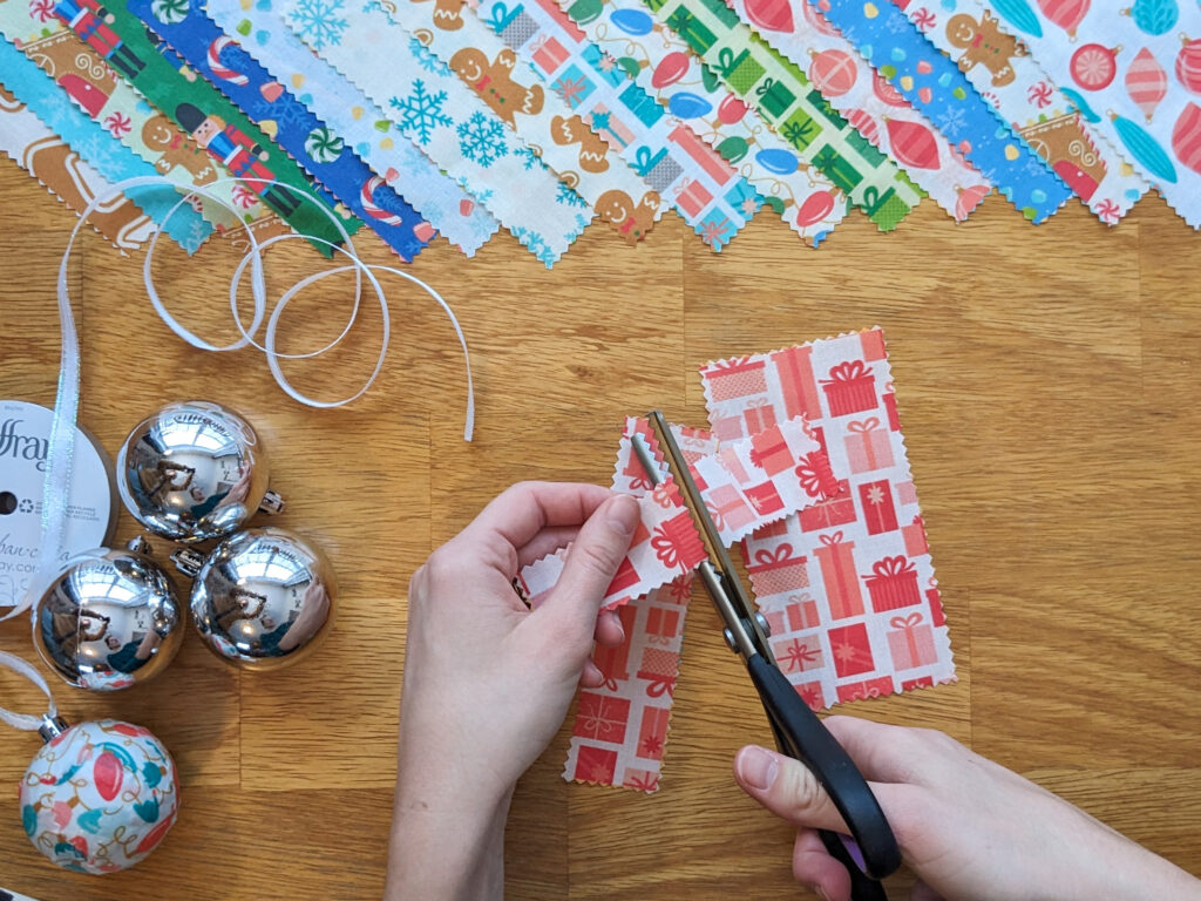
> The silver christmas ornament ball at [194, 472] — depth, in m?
0.519 m
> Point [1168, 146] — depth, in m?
0.580 m
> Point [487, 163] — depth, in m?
0.573 m
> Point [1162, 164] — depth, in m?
0.581 m
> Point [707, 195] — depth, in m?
0.574 m
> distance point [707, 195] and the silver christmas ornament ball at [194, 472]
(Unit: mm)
245 mm
